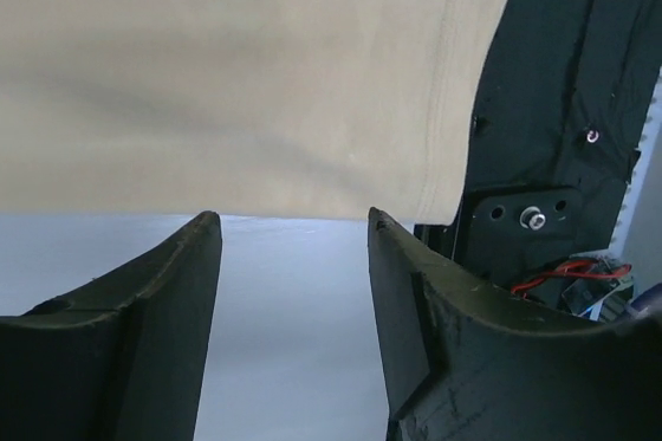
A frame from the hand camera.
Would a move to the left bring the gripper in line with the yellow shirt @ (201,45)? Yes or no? Yes.
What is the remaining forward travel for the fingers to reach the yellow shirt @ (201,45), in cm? About 7.6 cm.
